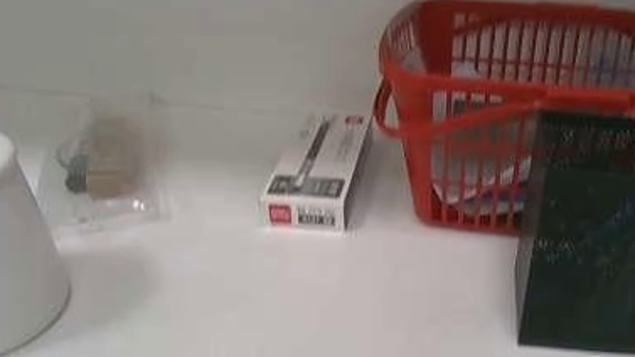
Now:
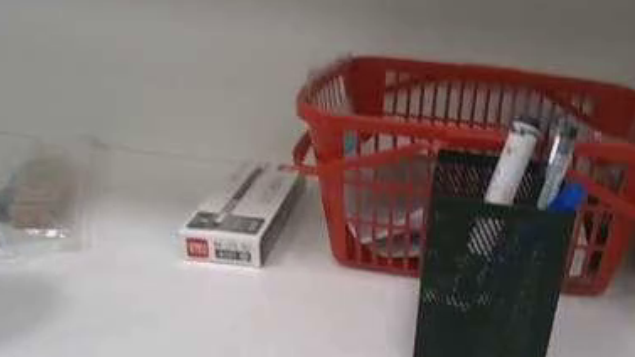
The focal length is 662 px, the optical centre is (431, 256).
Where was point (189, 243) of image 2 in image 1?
[272, 209]
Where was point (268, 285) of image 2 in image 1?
[354, 250]
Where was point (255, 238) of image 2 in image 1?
[338, 202]
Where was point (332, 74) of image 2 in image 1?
[403, 22]
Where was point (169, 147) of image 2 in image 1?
[228, 101]
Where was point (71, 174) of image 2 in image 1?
[138, 137]
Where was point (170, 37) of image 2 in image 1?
out of view
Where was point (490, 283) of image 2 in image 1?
[601, 254]
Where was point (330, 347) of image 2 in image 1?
[429, 317]
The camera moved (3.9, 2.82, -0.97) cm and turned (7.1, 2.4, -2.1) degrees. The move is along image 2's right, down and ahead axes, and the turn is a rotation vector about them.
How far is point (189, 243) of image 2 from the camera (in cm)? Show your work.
In image 1: (272, 209)
Lens distortion: small
Without the rotation = (272, 209) rotated by (-7.1, -2.4, 2.1) degrees = (243, 285)
Shift in x = 243 - 189 = 54 px
Pixels from centre = 243 - 431 = -188 px
Depth = (focal length × move right - pixels from centre × move ahead) / shift = (662 × 3.9 - (-188) × (-0.97)) / 54 = (2581.8 - 182.36) / 54 = 2399.44 / 54 = 44.4 cm
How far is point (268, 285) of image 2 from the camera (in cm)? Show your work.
In image 1: (354, 250)
Lens distortion: small
Without the rotation = (354, 250) rotated by (-7.1, -2.4, 2.1) degrees = (324, 329)
Shift in x = 324 - 268 = 56 px
Pixels from centre = 324 - 431 = -107 px
Depth = (focal length × move right - pixels from centre × move ahead) / shift = (662 × 3.9 - (-107) × (-0.97)) / 56 = (2581.8 - 103.79) / 56 = 2478.01 / 56 = 44.3 cm
